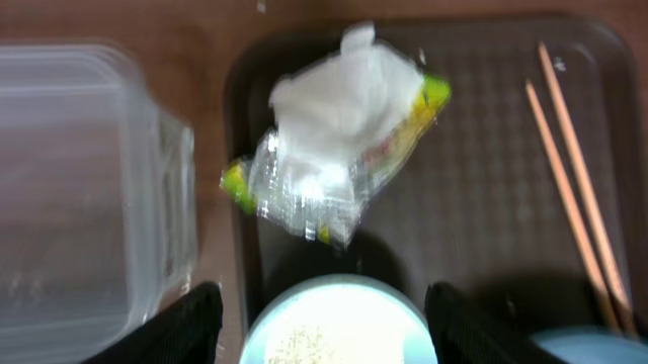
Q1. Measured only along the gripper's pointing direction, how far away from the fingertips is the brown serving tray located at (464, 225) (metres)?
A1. 0.132m

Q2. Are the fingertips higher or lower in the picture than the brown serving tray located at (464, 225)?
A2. lower

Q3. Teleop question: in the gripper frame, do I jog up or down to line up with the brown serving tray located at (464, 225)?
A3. down

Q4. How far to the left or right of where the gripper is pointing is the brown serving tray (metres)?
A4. 0.102m to the right

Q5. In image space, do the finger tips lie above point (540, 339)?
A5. yes

